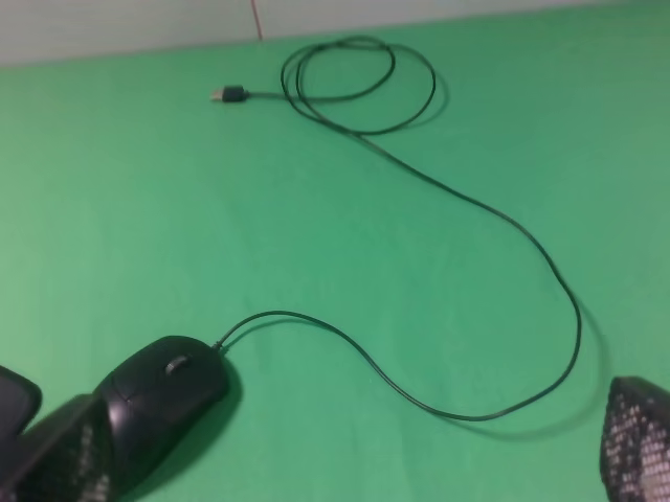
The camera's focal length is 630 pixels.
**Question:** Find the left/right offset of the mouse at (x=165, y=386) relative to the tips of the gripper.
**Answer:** left by 0.104 m

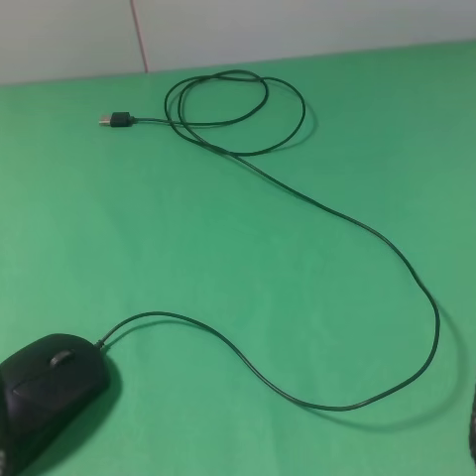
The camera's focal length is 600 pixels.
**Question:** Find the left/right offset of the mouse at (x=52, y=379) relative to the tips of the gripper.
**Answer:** left by 0.108 m

